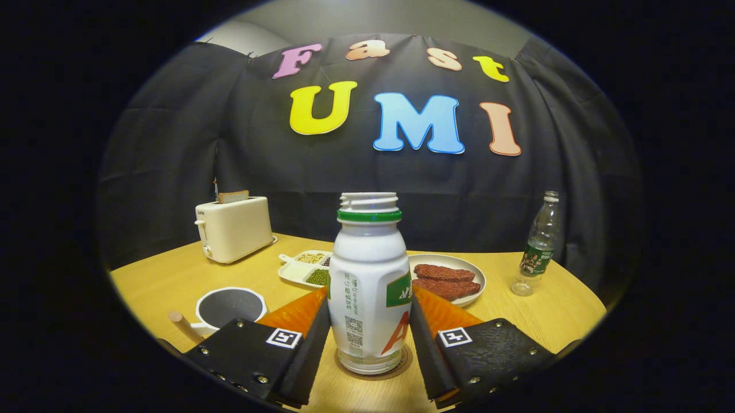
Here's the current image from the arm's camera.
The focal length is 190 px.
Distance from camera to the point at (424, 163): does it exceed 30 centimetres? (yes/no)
Yes
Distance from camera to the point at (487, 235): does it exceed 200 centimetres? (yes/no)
No
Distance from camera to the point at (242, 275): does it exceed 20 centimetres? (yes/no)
Yes
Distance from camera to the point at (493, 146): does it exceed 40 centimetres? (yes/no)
Yes
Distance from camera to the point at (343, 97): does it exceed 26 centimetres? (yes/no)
Yes
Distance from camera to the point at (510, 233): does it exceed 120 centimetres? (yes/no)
No
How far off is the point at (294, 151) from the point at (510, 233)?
96.2 centimetres
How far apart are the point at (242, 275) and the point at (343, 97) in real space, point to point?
78.0 centimetres
